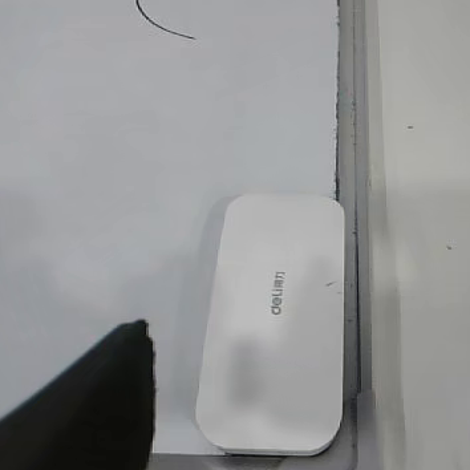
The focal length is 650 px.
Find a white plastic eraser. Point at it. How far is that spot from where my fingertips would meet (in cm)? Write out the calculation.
Where the fingertips would meet: pixel (315, 361), depth ≈ 12.1 cm
White plastic eraser: pixel (270, 394), depth ≈ 26.9 cm
Ahead = object depth − fingertip depth = 26.9 − 12.1 = 14.8 cm
Right of the fingertips ≈ -2.0 cm
Down from the fingertips ≈ 4.5 cm
Distance = √(ahead² + right² + down²) = √(14.8² + (-2.0)² + 4.5²) = 15.6 cm
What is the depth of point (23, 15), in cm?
46.5
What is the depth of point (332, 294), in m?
0.294
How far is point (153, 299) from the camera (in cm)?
33.1
